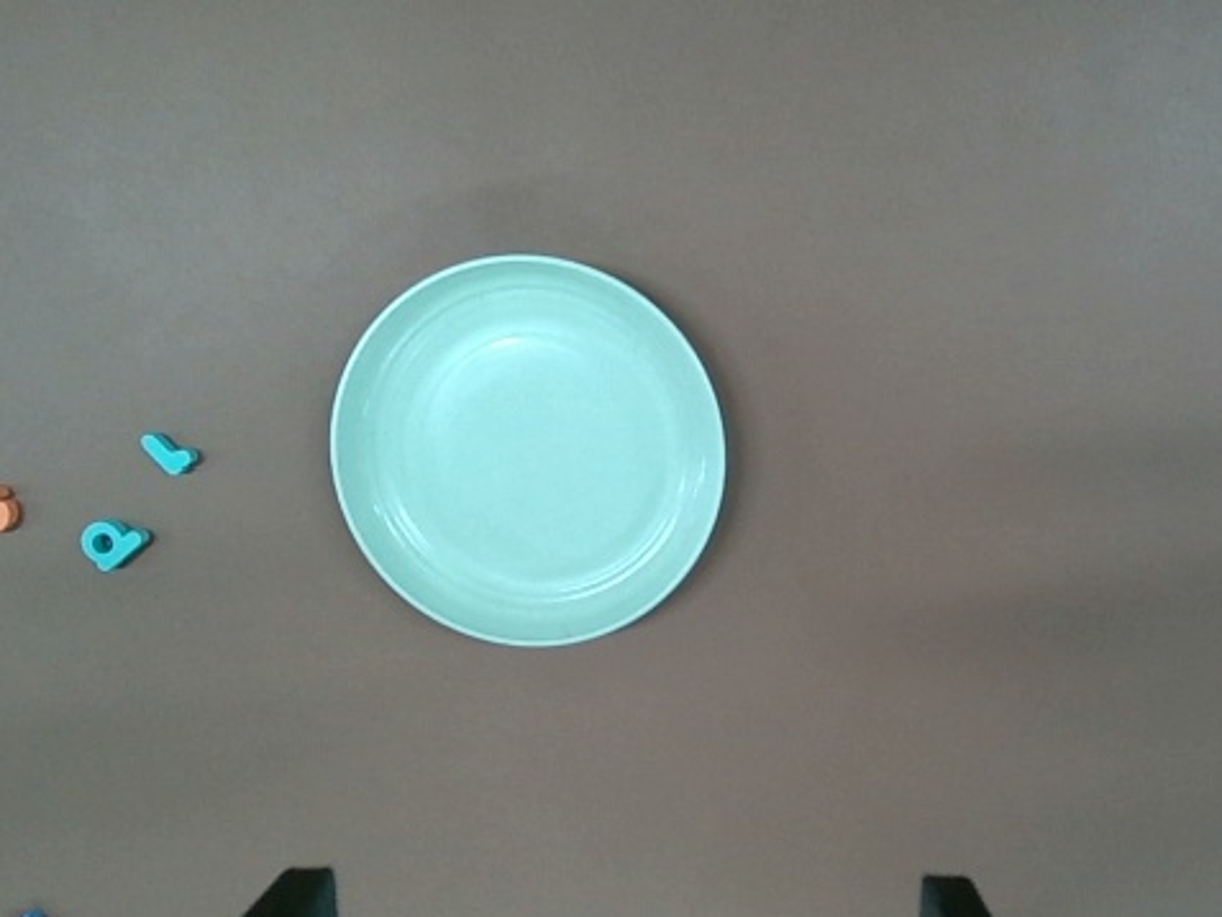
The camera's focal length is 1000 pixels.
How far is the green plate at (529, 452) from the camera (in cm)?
50.1
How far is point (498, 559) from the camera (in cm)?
53.2
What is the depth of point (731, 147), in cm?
48.6
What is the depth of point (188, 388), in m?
0.518
